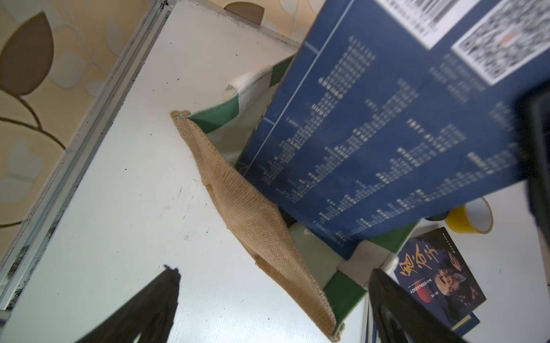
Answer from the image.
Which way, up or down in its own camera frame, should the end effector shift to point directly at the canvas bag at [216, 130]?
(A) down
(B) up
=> (B) up
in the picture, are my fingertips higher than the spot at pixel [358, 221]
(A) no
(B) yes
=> (A) no
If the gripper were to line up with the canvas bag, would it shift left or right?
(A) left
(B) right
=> (A) left
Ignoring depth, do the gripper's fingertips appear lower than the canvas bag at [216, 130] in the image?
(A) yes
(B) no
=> (A) yes
